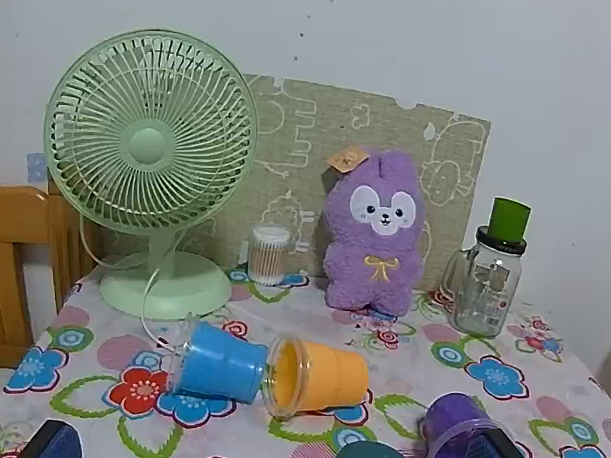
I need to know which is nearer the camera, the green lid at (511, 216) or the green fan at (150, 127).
The green fan
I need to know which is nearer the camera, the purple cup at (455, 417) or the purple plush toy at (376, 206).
The purple cup
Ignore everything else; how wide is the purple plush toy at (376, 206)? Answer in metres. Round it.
0.12 metres
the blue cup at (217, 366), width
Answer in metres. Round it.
0.08 metres
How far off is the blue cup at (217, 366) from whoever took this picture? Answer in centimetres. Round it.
40 centimetres
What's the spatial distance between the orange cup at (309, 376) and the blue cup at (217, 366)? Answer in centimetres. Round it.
8 centimetres
